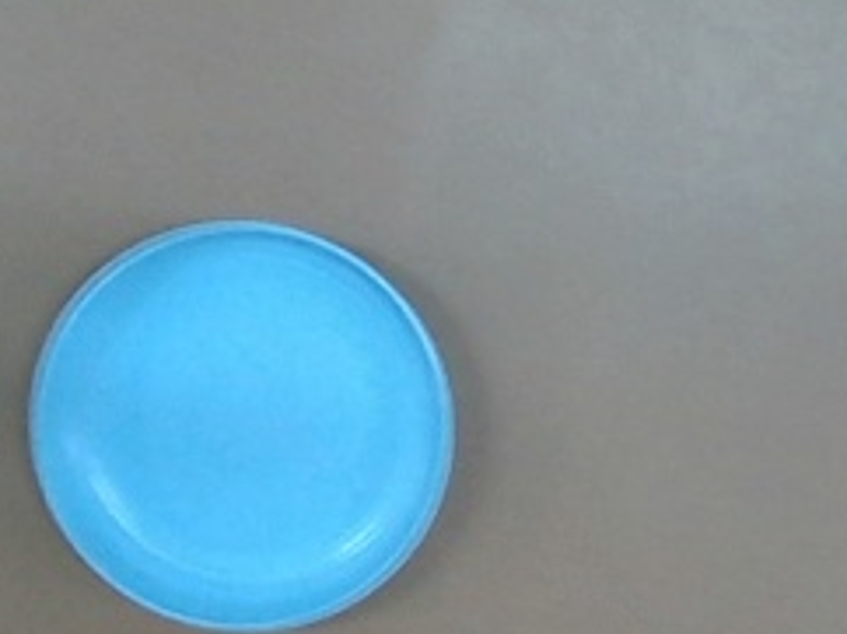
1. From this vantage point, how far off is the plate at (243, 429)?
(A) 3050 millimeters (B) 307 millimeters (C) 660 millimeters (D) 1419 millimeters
C
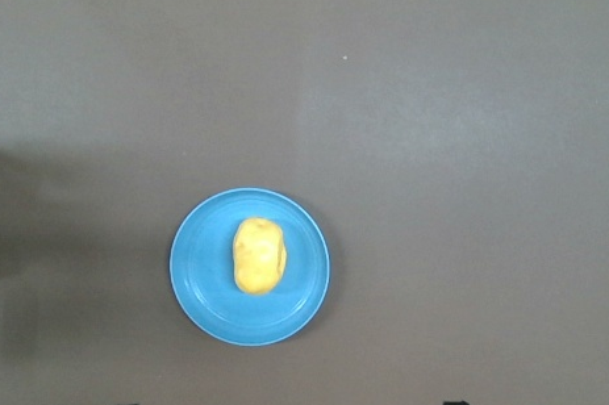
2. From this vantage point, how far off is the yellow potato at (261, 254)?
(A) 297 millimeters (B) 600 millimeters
B
